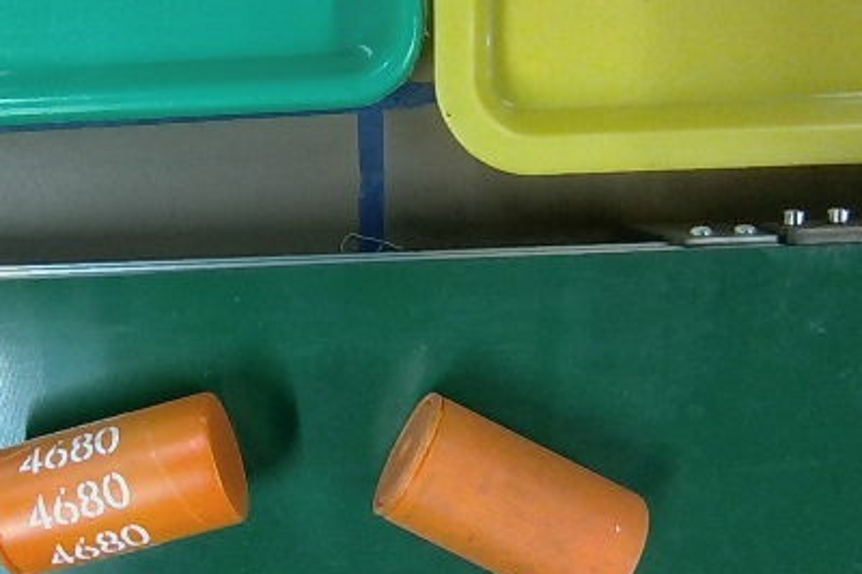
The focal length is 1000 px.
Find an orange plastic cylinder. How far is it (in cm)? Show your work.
Location: (492, 497)
Opposite edges: (393, 447), (634, 568)
Size in pixels = √((634 − 393)² + (568 − 447)²) = 270 px
Physical size ≈ 8.7 cm
Depth = focal length × physical size ÷ size in pixels = 1000 × 8.7 ÷ 270 = 32.2 cm
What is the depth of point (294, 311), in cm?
34.7
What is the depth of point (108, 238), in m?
0.412
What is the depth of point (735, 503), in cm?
35.7
